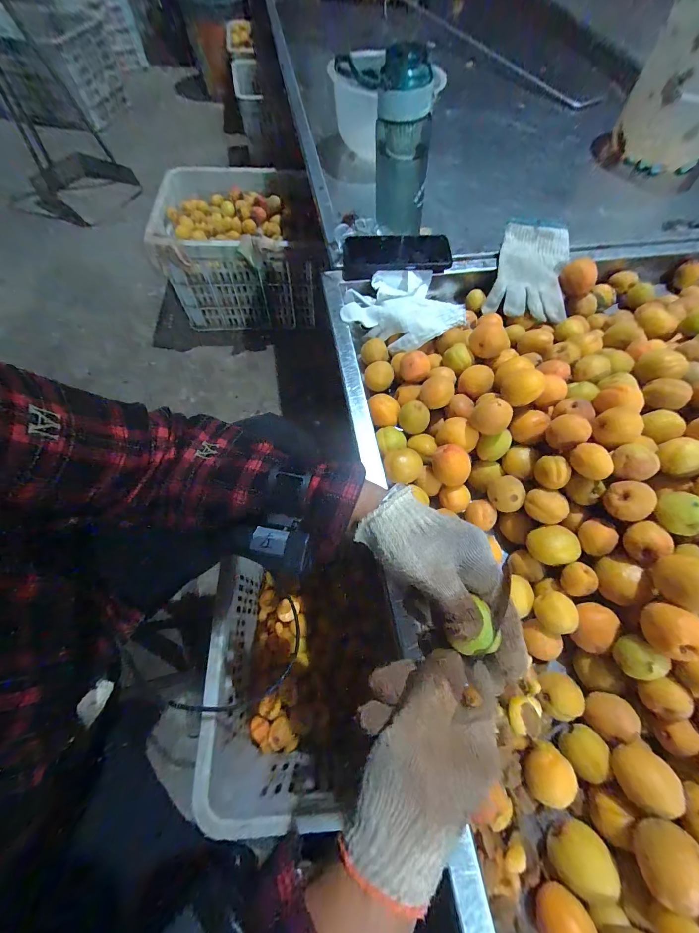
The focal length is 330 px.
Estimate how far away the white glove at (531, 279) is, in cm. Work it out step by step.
Endpoints: (540, 225), (540, 322)
Actual size ≈ 16.0 cm
Size in the image = 322 - 225 = 97 px
Distance = focal length × actual size / size in the image = 330 × 16.0 / 97 = 54.4 cm
